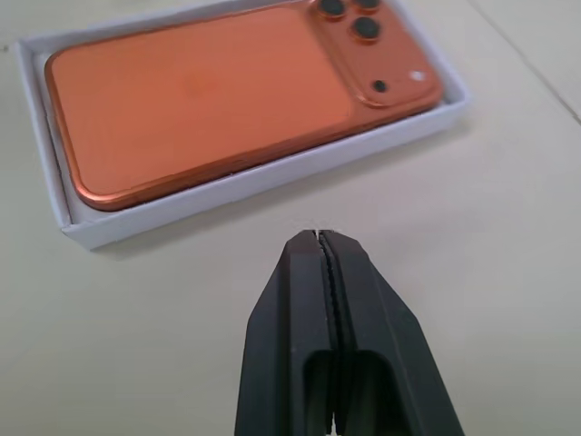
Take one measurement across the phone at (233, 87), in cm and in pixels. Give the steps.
Physical span: about 18.2 cm
Edges: (62, 138), (410, 35)
Span in the image = sqrt((410 - 62)^2 + (138 - 35)^2) = 363 px
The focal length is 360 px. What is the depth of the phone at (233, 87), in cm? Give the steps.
Depth = focal length * physical span / span in the image = 360 * 18.2 / 363 = 18.0 cm
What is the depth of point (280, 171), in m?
0.163
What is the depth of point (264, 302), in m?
0.070
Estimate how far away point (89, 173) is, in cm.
14.6
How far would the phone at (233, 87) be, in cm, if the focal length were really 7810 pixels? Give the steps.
Depth = focal length * physical span / span in the image = 7810 * 18.2 / 363 = 391.6 cm
